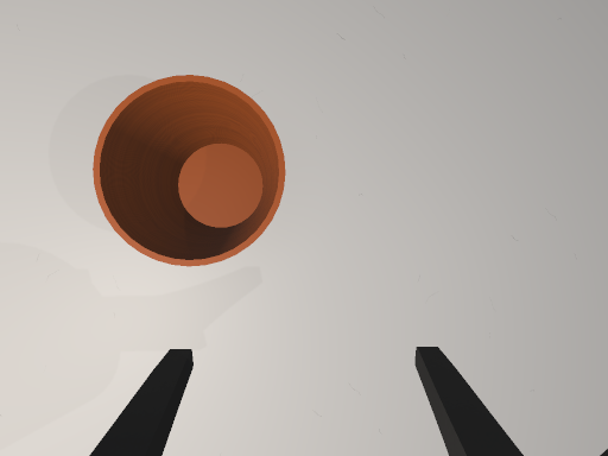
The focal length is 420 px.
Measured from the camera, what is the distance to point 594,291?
0.293 meters

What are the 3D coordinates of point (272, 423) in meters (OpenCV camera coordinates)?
(-0.022, 0.134, 0.288)

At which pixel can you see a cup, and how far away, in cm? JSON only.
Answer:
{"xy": [189, 170], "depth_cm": 27.9}

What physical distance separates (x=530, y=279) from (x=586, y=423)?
10.9cm

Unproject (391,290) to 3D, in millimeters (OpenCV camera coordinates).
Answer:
(60, 43, 289)

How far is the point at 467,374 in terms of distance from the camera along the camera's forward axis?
0.292 meters

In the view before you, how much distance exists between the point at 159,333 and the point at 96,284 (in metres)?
0.053

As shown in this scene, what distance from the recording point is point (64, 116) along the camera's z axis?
0.280m

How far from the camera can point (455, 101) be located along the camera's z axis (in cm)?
28.7

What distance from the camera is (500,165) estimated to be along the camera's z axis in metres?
0.289

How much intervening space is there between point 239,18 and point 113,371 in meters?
0.252

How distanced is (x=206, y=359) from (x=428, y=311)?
15.6 centimetres

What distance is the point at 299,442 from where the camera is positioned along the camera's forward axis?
11.38 inches

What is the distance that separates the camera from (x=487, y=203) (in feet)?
0.950

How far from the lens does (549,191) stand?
0.954 ft
